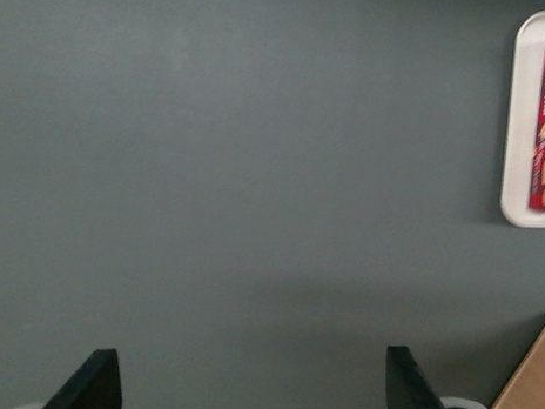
> Could you work out the distance between the surface at <532, 399> and the surface at <313, 339> in cm?
28.1 cm
> The surface at <162, 100> — depth in cm?
56.3 cm
> Give an estimate of the distance between the surface at <452, 334> and the surface at <173, 209>. In cm, please.
40.5 cm
> What's the as-the-crow-flies distance from the surface at <162, 100> to the surface at <435, 126> in cm?
34.2 cm
> What's the depth to the surface at <532, 399> in cm?
55.5 cm
> what is distance of the surface at <173, 209> to the camera
In cm, please.
57.9 cm
> Range to the surface at <287, 252> in cm?
58.8 cm
> Along the viewing direction, how far away is the surface at <452, 334> in cm?
60.4 cm
